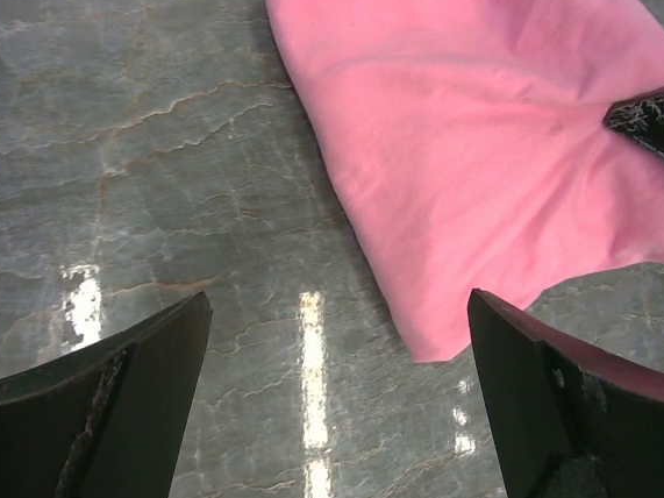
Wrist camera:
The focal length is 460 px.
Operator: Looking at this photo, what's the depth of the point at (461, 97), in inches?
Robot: Looks like 9.7 inches.
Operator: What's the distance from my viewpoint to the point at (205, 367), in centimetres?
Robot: 24.9 centimetres from the camera.
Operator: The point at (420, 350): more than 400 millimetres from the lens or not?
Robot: no
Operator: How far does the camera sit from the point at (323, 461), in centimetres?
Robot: It's 26.9 centimetres away.
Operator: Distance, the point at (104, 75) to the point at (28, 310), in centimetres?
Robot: Close to 12.5 centimetres.
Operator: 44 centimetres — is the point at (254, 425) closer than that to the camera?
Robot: yes
